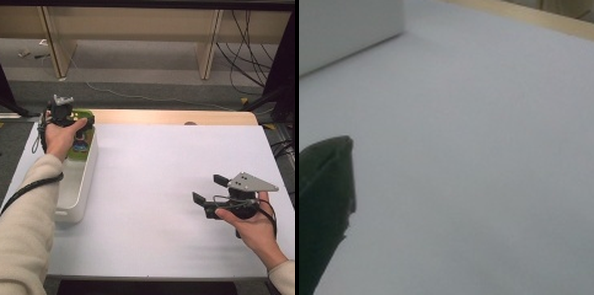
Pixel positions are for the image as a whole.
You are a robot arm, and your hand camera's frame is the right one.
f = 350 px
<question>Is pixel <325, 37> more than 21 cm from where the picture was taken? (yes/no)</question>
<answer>yes</answer>
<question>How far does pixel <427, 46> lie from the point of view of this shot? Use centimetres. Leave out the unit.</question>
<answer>40.6</answer>
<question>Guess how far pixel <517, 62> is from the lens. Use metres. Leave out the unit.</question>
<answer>0.366</answer>
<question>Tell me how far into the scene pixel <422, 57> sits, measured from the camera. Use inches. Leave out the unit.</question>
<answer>15.2</answer>
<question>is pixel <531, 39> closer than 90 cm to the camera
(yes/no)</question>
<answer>yes</answer>
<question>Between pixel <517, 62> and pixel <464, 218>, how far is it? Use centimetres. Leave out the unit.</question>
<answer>20.6</answer>
